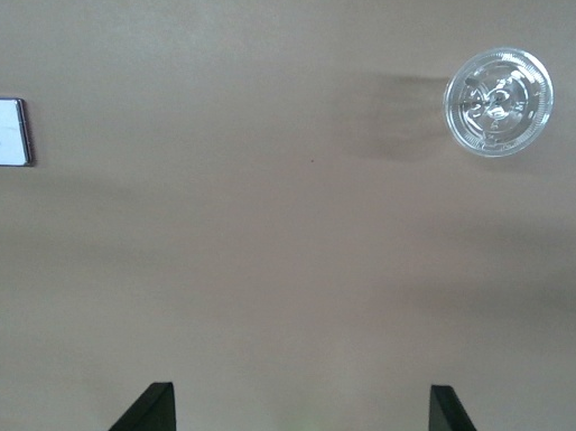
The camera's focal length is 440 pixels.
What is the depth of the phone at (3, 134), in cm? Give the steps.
Real size ≈ 8.8 cm
Edges: (3, 97), (3, 166)
Size in pixels = 166 - 97 = 69 px
Distance from the camera = focal length * real size / size in pixels = 440 * 8.8 / 69 = 56.1 cm
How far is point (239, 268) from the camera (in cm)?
61.9
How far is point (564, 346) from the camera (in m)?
0.63
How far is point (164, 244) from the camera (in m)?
0.61
